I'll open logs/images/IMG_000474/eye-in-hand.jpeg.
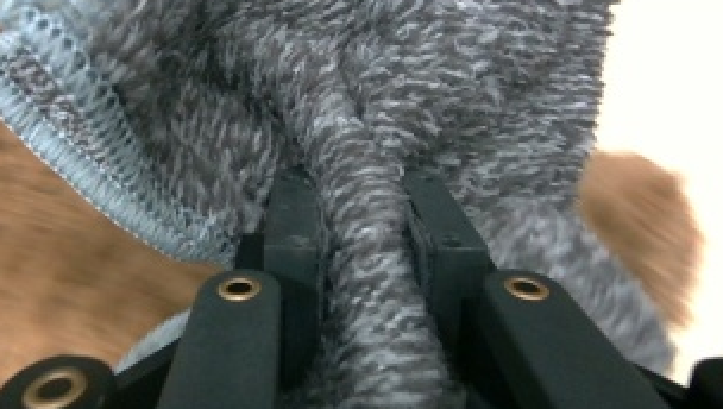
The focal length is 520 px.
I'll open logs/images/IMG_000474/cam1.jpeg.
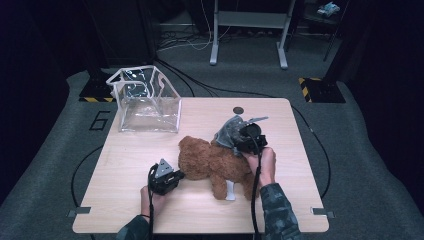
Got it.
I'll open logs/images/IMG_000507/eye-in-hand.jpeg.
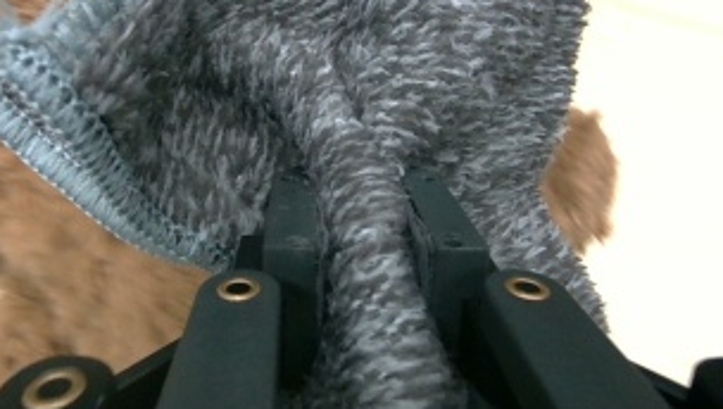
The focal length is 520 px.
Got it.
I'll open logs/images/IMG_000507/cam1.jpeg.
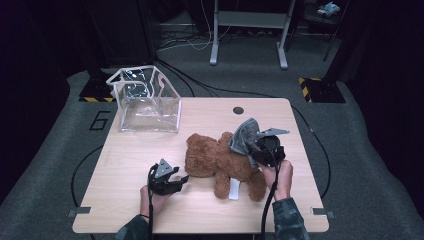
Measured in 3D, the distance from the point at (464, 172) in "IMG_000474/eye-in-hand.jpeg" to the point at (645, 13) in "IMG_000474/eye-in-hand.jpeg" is 20.2 centimeters.
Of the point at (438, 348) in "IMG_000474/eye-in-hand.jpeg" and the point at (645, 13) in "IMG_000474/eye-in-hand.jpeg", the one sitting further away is the point at (645, 13) in "IMG_000474/eye-in-hand.jpeg".
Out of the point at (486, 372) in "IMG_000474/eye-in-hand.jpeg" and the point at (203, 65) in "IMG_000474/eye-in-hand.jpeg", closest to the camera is the point at (486, 372) in "IMG_000474/eye-in-hand.jpeg".
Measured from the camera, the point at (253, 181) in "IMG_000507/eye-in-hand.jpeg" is 12.7 centimeters away.
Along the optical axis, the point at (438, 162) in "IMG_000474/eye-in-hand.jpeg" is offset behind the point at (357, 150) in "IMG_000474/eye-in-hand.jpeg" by 2.5 centimeters.
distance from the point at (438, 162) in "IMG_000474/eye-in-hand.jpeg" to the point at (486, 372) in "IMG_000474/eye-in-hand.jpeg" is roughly 6.5 centimeters
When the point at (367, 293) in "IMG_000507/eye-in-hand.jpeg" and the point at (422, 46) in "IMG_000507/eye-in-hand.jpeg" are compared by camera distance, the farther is the point at (422, 46) in "IMG_000507/eye-in-hand.jpeg".
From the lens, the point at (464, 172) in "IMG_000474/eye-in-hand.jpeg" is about 13.7 centimeters away.
